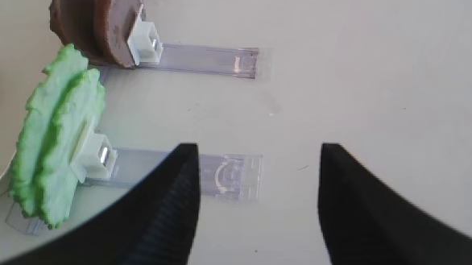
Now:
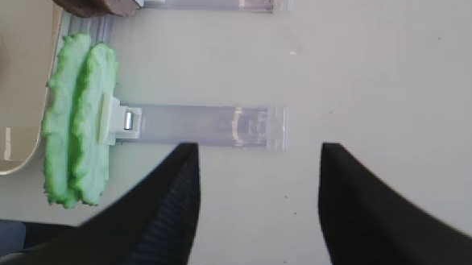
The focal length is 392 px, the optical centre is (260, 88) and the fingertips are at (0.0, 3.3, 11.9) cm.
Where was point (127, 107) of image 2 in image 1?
[105, 137]
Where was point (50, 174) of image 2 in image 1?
[18, 164]
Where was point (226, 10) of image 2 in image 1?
[213, 74]
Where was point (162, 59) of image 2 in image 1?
[147, 111]
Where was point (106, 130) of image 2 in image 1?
[81, 150]
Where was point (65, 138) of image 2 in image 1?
[41, 131]
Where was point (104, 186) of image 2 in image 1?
[62, 220]
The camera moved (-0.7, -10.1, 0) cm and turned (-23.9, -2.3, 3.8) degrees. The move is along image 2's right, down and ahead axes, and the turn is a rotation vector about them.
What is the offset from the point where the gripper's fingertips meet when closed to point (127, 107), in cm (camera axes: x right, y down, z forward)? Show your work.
In image 1: (105, 137)
Lens distortion: small
Corrected for the turn = (105, 137) rotated by (23.9, 2.3, -3.8) degrees = (117, -19)
Shift in y = -19 − 107 = -126 px
Pixels from centre = -19 − 88 = -107 px
Depth = (focal length × move down − pixels from centre × move ahead) ÷ shift = (392 × (-10.1) − (-107) × 0) ÷ (-126) = (-3959.2 − 0) ÷ (-126) = -3959.2 ÷ (-126) = 31.4 cm
Right of the camera = (x − centre x) × depth ÷ focal length = (127 − 260) × 31.4 ÷ 392 = -10.7 cm
Down from the camera = (y − centre y) × depth ÷ focal length = (107 − 88) × 31.4 ÷ 392 = 1.5 cm
Offset = (right, down, depth) − fingertips = (-10.7, 1.5, 31.4) − (0.0, 3.3, 11.9) = (-10.7, -1.8, 19.5) cm
Between the fingers? no
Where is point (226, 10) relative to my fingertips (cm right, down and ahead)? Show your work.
In image 1: (213, 74)
Lens distortion: small
Corrected for the turn = (213, 74) rotated by (23.9, 2.3, -3.8) degrees = (218, -99)
Shift in y = -99 − 10 = -109 px
Pixels from centre = -99 − 88 = -187 px
Depth = (focal length × move down − pixels from centre × move ahead) ÷ shift = (392 × (-10.1) − (-187) × 0) ÷ (-109) = (-3959.2 − 0) ÷ (-109) = -3959.2 ÷ (-109) = 36.3 cm
Right of the camera = (x − centre x) × depth ÷ focal length = (226 − 260) × 36.3 ÷ 392 = -3.1 cm
Down from the camera = (y − centre y) × depth ÷ focal length = (10 − 88) × 36.3 ÷ 392 = -7.2 cm
Offset = (right, down, depth) − fingertips = (-3.1, -7.2, 36.3) − (0.0, 3.3, 11.9) = (-3.1, -10.5, 24.4) cm
Between the fingers? no
